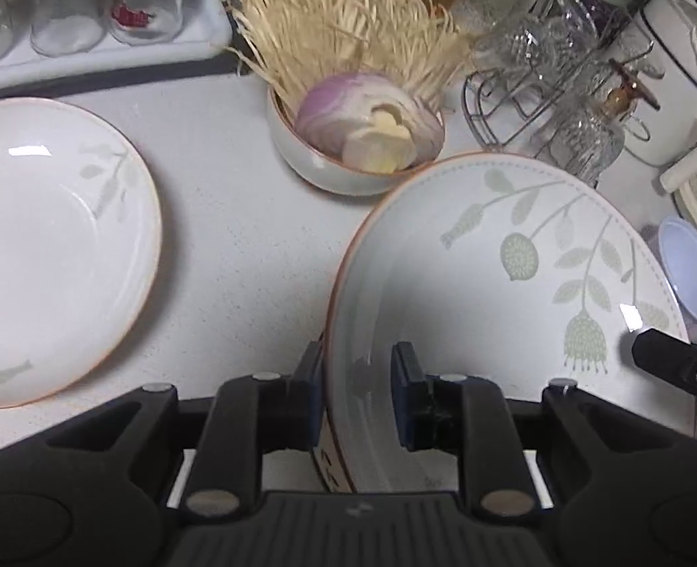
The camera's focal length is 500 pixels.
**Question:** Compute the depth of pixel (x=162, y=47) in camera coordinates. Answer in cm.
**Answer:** Roughly 31.4 centimetres

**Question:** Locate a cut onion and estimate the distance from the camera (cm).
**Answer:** (x=344, y=113), 25.2 centimetres

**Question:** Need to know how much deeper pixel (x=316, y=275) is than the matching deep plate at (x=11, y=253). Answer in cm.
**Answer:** Roughly 7.5 centimetres

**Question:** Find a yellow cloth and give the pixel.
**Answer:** Not visible

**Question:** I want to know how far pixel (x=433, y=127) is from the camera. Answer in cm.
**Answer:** Roughly 27.2 centimetres

